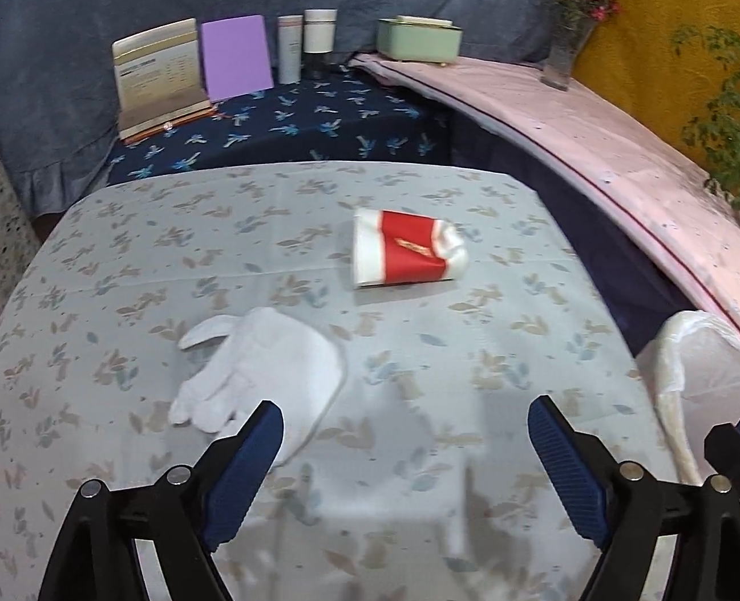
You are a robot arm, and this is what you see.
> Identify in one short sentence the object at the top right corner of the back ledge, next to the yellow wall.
It is a clear vase holding a plant with pinkish-red flowers.
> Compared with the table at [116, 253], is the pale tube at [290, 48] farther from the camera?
Yes.
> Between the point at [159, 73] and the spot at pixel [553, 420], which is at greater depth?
The point at [159, 73].
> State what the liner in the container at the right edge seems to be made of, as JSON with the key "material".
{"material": "plastic"}
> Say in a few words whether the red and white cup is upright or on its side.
Lying on its side
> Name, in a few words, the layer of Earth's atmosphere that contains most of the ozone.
The stratosphere
